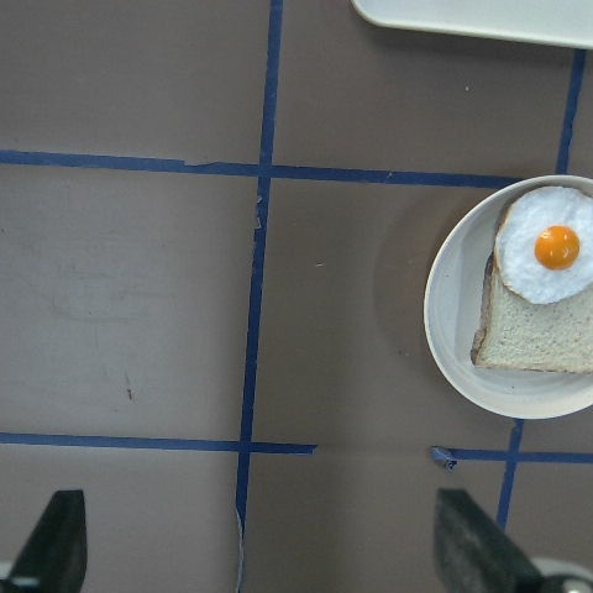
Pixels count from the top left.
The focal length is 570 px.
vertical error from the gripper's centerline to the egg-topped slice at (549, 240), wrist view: 0.072 m up.
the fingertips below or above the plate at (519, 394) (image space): Below.
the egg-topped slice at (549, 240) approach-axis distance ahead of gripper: 0.291 m.
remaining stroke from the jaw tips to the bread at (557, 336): 0.313 m.
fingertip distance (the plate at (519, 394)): 0.420 m.
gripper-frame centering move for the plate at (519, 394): 0.255 m right and 0.061 m down.
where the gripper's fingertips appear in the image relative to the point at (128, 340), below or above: Below.
